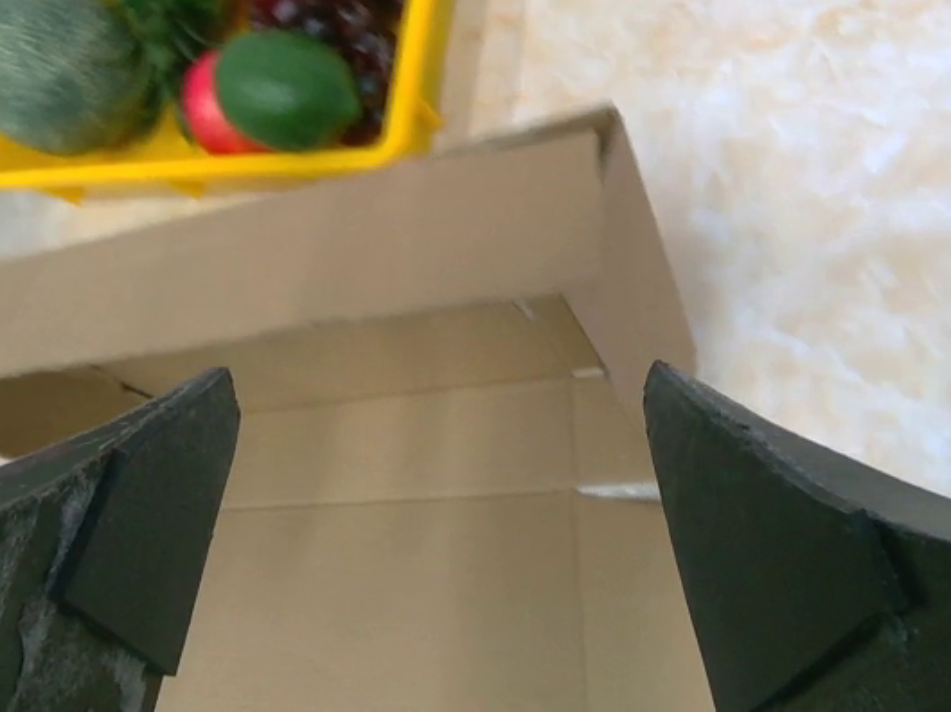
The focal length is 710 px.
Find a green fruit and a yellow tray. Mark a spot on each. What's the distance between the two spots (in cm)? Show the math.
Green fruit: pixel (286, 90), depth ≈ 36.0 cm
Yellow tray: pixel (97, 171), depth ≈ 46.4 cm
Difference in the image plane ≈ 15.3 cm
Depth difference = 46.4 − 36.0 = 10.4 cm
Distance = √(difference in the image plane² + depth difference²) = √(15.3² + 10.4²) = 18.5 cm
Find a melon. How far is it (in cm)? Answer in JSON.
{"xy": [51, 65], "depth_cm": 45.9}
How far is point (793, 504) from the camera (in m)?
0.086
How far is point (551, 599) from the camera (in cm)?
34.0
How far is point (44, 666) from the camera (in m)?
0.077
